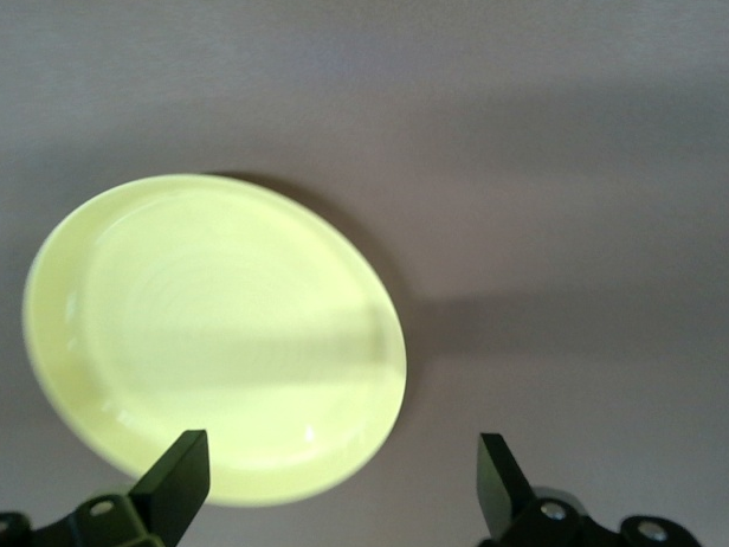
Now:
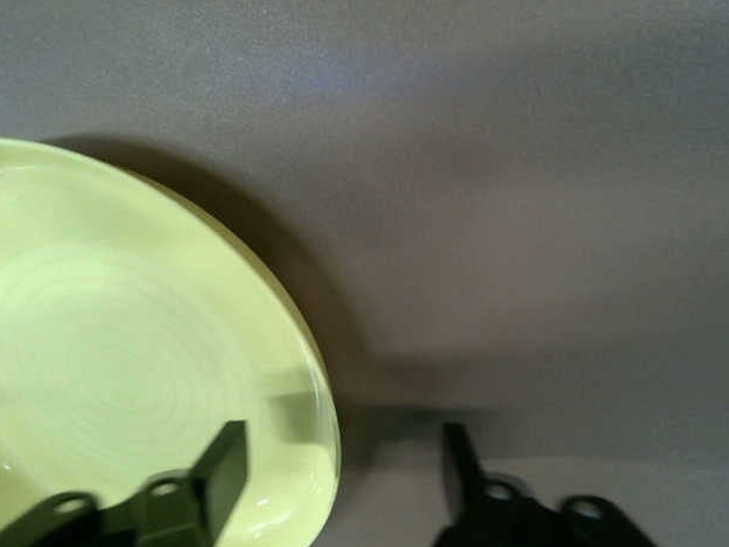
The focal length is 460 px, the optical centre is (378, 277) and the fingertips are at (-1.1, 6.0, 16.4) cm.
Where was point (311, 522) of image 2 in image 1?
[380, 428]
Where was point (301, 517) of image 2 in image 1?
[369, 426]
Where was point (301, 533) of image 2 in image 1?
[369, 437]
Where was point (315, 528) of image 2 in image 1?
[383, 431]
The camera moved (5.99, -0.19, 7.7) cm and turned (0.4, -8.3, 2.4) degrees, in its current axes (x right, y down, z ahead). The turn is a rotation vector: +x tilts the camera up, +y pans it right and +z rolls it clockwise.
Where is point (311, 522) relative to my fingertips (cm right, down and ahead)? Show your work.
In image 1: (380, 428)
Lens distortion: small
With the camera's turn undone = (380, 428) rotated by (-0.4, 8.3, -2.4) degrees = (454, 432)
Disparity in x = 454 - 311 = 143 px
Pixels from centre = 454 - 378 = 76 px
Depth = (focal length * move right - pixels from centre * move ahead) / disparity = (460 * 5.99 - 76 * 7.7) / 143 = (2755.4 - 585.2) / 143 = 2170.2 / 143 = 15.2 cm
Right of the camera = (x - centre x) * depth / focal length = (311 - 378) * 15.2 / 460 = -2.2 cm
Down from the camera = (y - centre y) * depth / focal length = (522 - 277) * 15.2 / 460 = 8.1 cm
From the fingertips = (right, down, depth) - fingertips = (-2.2, 8.1, 15.2) - (-1.1, 6.0, 16.4) = (-1.1, 2.1, -1.2) cm
Between the fingers? no
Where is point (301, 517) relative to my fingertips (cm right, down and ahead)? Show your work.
In image 1: (369, 426)
Lens distortion: small
With the camera's turn undone = (369, 426) rotated by (-0.4, 8.3, -2.4) degrees = (442, 430)
Disparity in x = 442 - 301 = 141 px
Pixels from centre = 442 - 378 = 64 px
Depth = (focal length * move right - pixels from centre * move ahead) / disparity = (460 * 5.99 - 64 * 7.7) / 141 = (2755.4 - 492.8) / 141 = 2262.6 / 141 = 16.0 cm
Right of the camera = (x - centre x) * depth / focal length = (301 - 378) * 16.0 / 460 = -2.7 cm
Down from the camera = (y - centre y) * depth / focal length = (517 - 277) * 16.0 / 460 = 8.3 cm
From the fingertips = (right, down, depth) - fingertips = (-2.7, 8.3, 16.0) - (-1.1, 6.0, 16.4) = (-1.6, 2.3, -0.4) cm
Between the fingers? no
